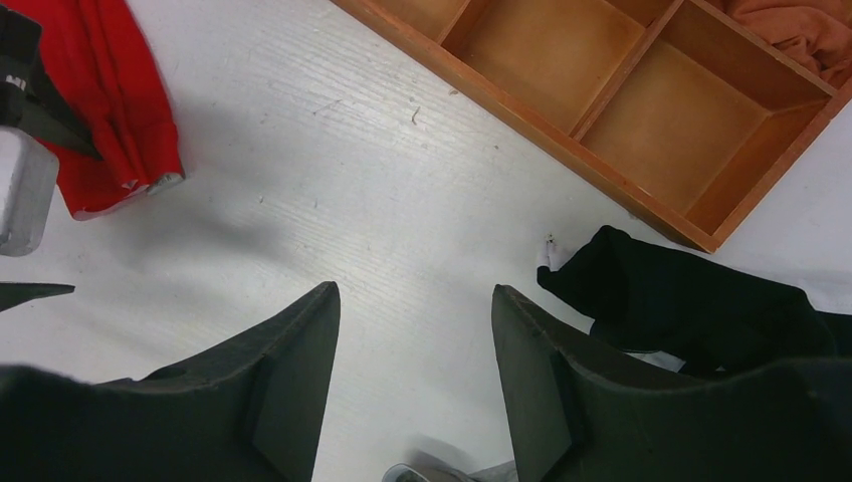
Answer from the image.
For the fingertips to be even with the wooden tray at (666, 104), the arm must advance 13.8 cm.
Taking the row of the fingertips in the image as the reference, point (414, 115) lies above it.
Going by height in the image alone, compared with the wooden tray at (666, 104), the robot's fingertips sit lower.
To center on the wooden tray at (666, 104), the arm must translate right.
